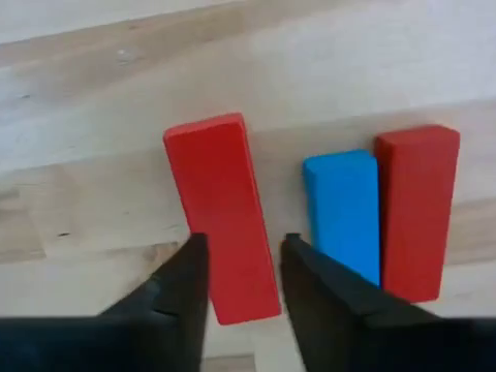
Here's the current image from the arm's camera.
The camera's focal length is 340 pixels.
Input: For the blue block at pixel (343, 211) to have a smaller x coordinate than the red block at pixel (220, 211), which way must the x-axis increase across the image: right or left?
Output: Left
Input: If you cut the photo in half but wanted to keep the blue block at pixel (343, 211), which half would you throw away, left or right?
Output: Left
